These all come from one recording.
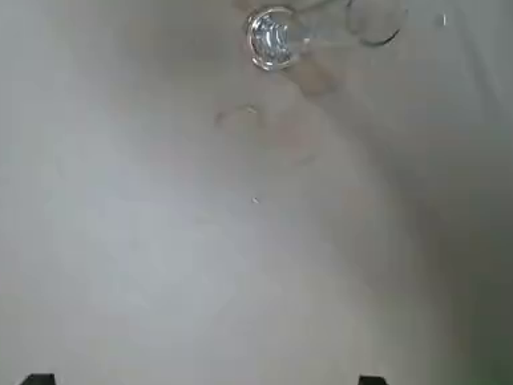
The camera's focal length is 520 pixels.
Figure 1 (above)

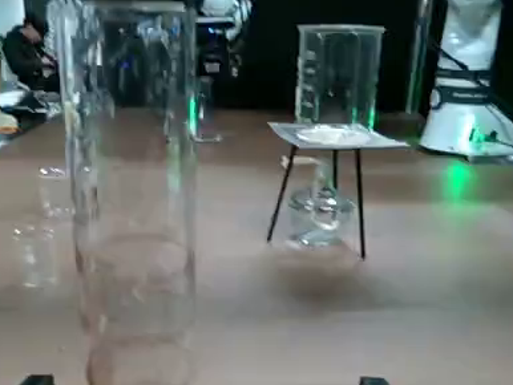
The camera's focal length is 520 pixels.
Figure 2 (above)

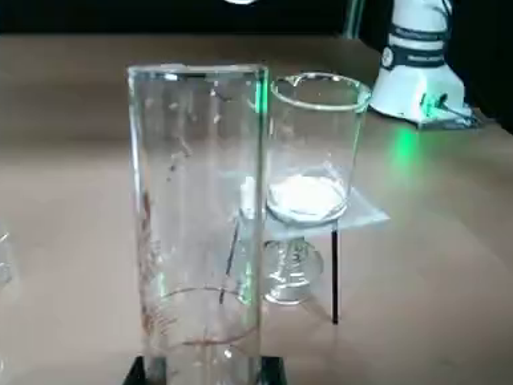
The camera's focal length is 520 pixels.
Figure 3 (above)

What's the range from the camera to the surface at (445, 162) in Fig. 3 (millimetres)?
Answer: 941
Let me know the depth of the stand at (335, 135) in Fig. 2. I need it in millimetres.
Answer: 565
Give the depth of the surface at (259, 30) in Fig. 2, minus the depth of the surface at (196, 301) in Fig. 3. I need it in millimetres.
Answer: 1552
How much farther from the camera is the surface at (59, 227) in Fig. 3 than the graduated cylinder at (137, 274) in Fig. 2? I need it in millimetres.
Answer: 551
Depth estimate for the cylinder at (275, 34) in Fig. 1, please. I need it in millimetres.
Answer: 484
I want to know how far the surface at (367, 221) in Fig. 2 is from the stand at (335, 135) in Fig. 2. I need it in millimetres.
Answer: 186
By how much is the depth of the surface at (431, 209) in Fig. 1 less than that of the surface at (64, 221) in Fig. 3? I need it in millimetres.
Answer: 133
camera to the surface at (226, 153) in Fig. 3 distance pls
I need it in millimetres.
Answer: 116
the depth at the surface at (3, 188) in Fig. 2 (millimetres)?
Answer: 790
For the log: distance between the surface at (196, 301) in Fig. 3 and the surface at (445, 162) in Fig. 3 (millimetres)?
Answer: 893
